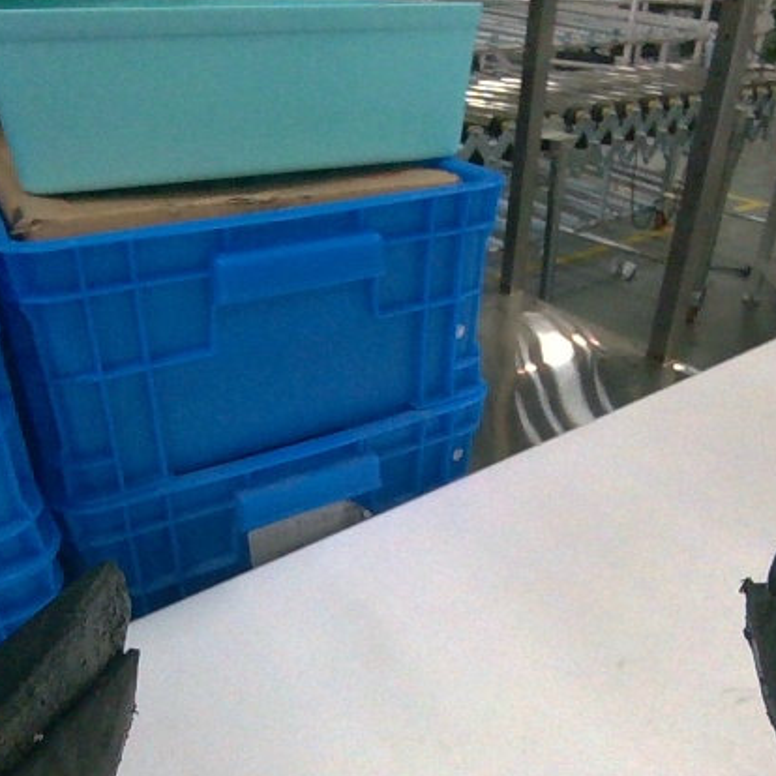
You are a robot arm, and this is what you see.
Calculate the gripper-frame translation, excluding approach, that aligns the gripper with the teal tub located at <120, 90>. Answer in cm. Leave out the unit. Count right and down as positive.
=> [-15.5, -1.0]
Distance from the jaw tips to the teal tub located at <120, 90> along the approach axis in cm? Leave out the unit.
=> 40.0
